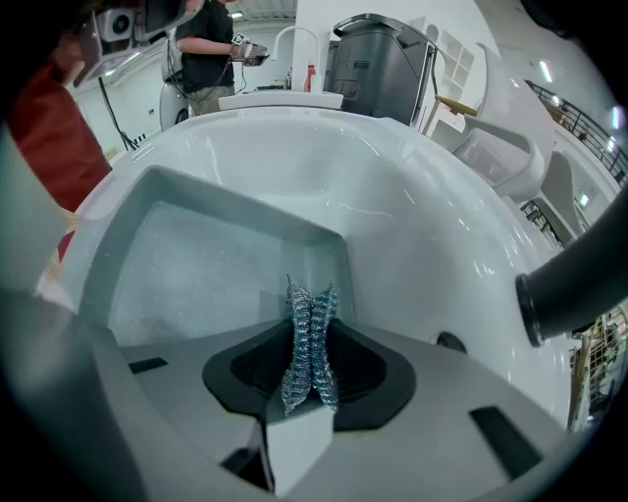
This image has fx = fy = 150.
(1) What's the camera depth reading for the spot at pixel (x=254, y=125)? (in inches)
Solution: around 6.1 inches
(2) how far between the spot at pixel (x=368, y=118) and the spot at pixel (x=254, y=125)
(in inches)
Solution: around 7.5 inches
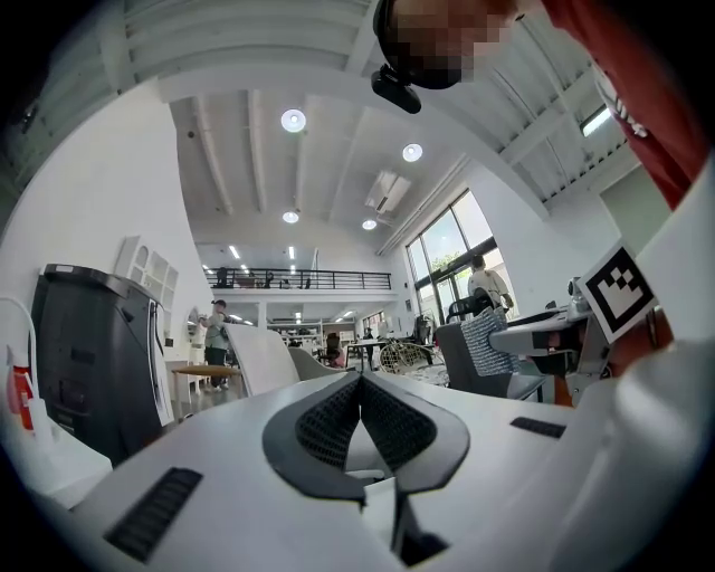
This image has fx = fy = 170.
(3) What's the camera depth reading for the spot at pixel (x=337, y=415)? (in inches)
Solution: around 3.2 inches
(4) how far between the spot at pixel (x=398, y=438) and the spot at pixel (x=286, y=407)
(in inches)
Solution: around 2.4 inches
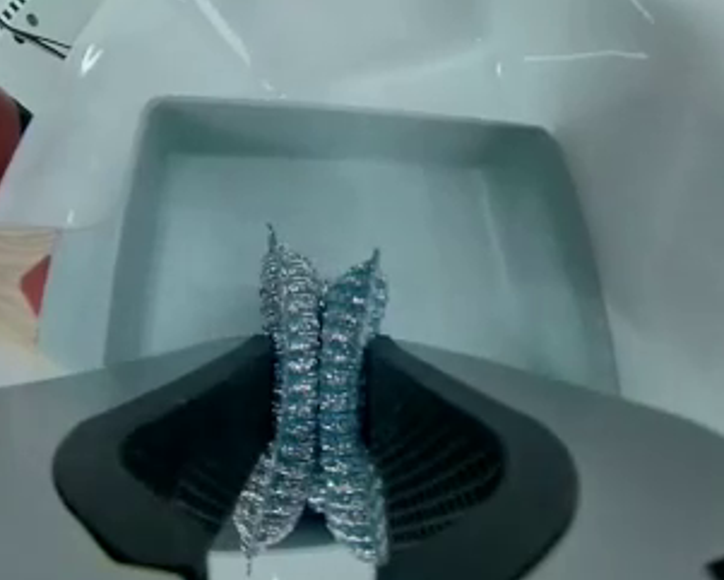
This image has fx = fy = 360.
(5) What's the camera depth reading for the spot at pixel (x=453, y=196)? (in inches)
Solution: around 7.3 inches
(6) how far between the spot at pixel (x=123, y=222) and the spot at pixel (x=467, y=131)
(in inches)
Solution: around 6.2 inches
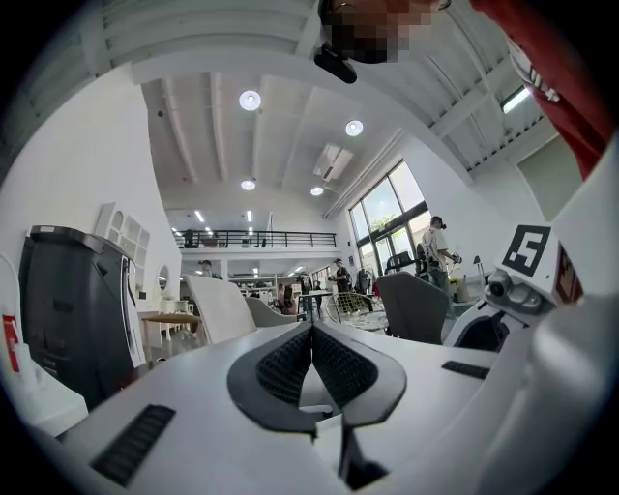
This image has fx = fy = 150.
(7) What's the camera depth reading for the spot at pixel (x=232, y=351)? (in inches)
Solution: around 2.7 inches
(8) how far between the spot at pixel (x=231, y=335) and the spot at pixel (x=331, y=330)
(in inches)
Solution: around 29.1 inches
